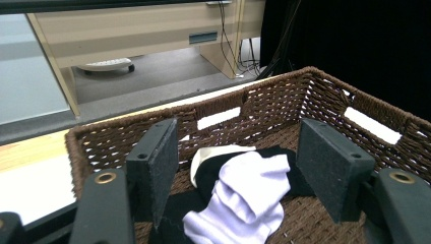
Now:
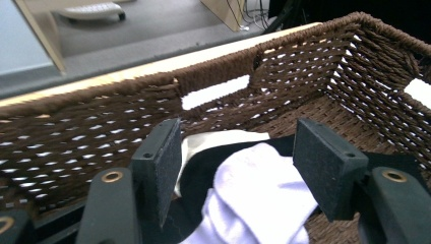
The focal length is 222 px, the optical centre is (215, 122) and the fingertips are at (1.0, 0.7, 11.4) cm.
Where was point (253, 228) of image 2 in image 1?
[245, 197]
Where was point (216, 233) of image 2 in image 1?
[221, 202]
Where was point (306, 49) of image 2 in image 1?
[277, 90]
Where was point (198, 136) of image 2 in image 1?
[207, 149]
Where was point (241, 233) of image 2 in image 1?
[237, 201]
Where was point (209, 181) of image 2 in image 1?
[216, 176]
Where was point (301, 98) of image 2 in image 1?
[280, 125]
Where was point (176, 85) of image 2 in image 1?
[194, 112]
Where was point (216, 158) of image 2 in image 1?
[219, 162]
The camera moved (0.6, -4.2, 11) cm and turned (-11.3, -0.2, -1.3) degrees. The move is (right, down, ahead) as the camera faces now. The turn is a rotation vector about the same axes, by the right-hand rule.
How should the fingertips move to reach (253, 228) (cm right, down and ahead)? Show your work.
In image 1: (245, 197)
Lens distortion: small
Corrected for the turn = (245, 197) rotated by (11.3, 0.2, 1.3) degrees = (243, 151)
Shift in y = 151 - 228 = -77 px
Pixels from centre = 151 - 122 = 29 px
Depth = (focal length · move down - pixels from centre · move ahead) / shift = (222 · (-4.2) - 29 · 11) / (-77) = (-932.4 - 319) / (-77) = -1251.4 / (-77) = 16.3 cm
Right of the camera = (x - centre x) · depth / focal length = (253 - 215) · 16.3 / 222 = 2.8 cm
Down from the camera = (y - centre y) · depth / focal length = (228 - 122) · 16.3 / 222 = 7.8 cm
Offset = (right, down, depth) - fingertips = (2.8, 7.8, 16.3) - (1.0, 0.7, 11.4) = (1.8, 7.1, 4.9) cm
Between the fingers? no
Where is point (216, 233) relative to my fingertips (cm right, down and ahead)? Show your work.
In image 1: (221, 202)
Lens distortion: small
Corrected for the turn = (221, 202) rotated by (11.3, 0.2, 1.3) degrees = (220, 155)
Shift in y = 155 - 233 = -78 px
Pixels from centre = 155 - 122 = 33 px
Depth = (focal length · move down - pixels from centre · move ahead) / shift = (222 · (-4.2) - 33 · 11) / (-78) = (-932.4 - 363) / (-78) = -1295.4 / (-78) = 16.6 cm
Right of the camera = (x - centre x) · depth / focal length = (216 - 215) · 16.6 / 222 = 0.1 cm
Down from the camera = (y - centre y) · depth / focal length = (233 - 122) · 16.6 / 222 = 8.3 cm
Offset = (right, down, depth) - fingertips = (0.1, 8.3, 16.6) - (1.0, 0.7, 11.4) = (-0.9, 7.6, 5.2) cm
Between the fingers? no
